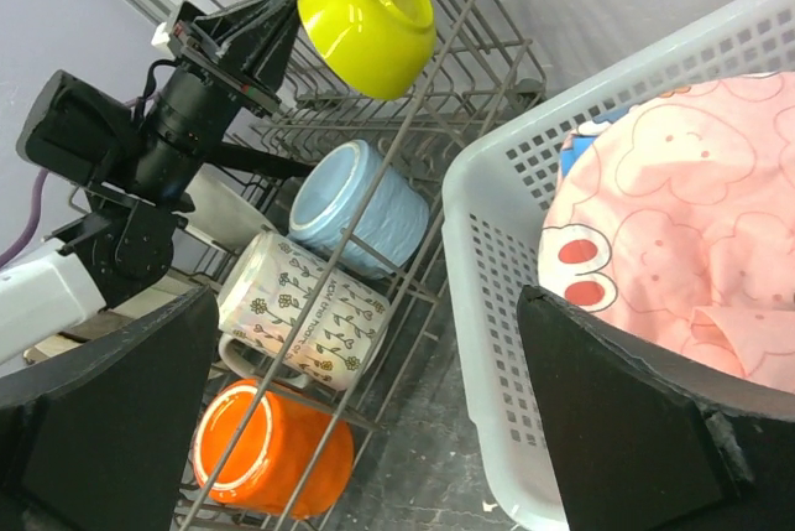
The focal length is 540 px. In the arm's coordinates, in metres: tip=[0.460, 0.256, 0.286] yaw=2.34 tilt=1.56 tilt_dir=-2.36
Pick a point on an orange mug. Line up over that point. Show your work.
Orange mug: at (271, 457)
Where the gripper would land: (574, 451)
Gap right in the image ≈ -0.187 m
Gap up in the image ≈ 0.024 m
Image right, in the arm's axes = (cos(yaw), sin(yaw)) = (cos(2.34), sin(2.34)) = (-0.696, 0.718)
Image up, in the arm's axes = (-sin(yaw), cos(yaw)) = (-0.718, -0.696)
Move = gap right × image right + gap up × image up = -0.187 × (-0.696, 0.718) + 0.024 × (-0.718, -0.696) = (0.113, -0.151) m
Target = tip + move = (0.460, 0.256) + (0.113, -0.151) = (0.573, 0.105) m
Length of the move = √(0.113² + (-0.151)²) = 0.189 m
Lined up before moving (within 0.02 m)? 0.189 ≥ 0.02, so no
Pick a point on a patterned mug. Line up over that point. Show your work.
Patterned mug: at (267, 290)
Where the gripper would land: (574, 451)
Gap right in the image ≈ -0.175 m
Gap up in the image ≈ 0.129 m
Image right, in the arm's axes = (cos(yaw), sin(yaw)) = (cos(2.34), sin(2.34)) = (-0.696, 0.718)
Image up, in the arm's axes = (-sin(yaw), cos(yaw)) = (-0.718, -0.696)
Move = gap right × image right + gap up × image up = -0.175 × (-0.696, 0.718) + 0.129 × (-0.718, -0.696) = (0.029, -0.215) m
Target = tip + move = (0.460, 0.256) + (0.029, -0.215) = (0.489, 0.041) m
Length of the move = √(0.029² + (-0.215)²) = 0.217 m
Lined up before moving (within 0.02 m)? 0.217 ≥ 0.02, so no
